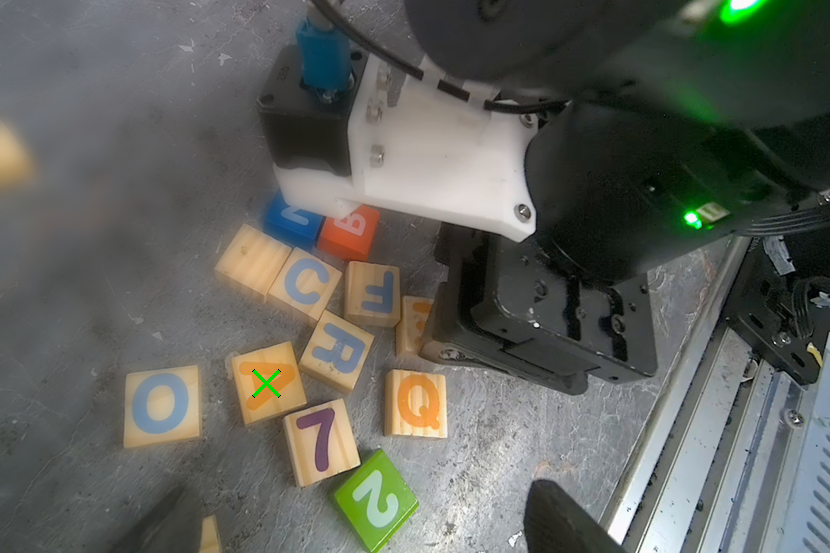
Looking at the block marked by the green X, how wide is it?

30 mm

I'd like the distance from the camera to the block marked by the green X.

196 mm

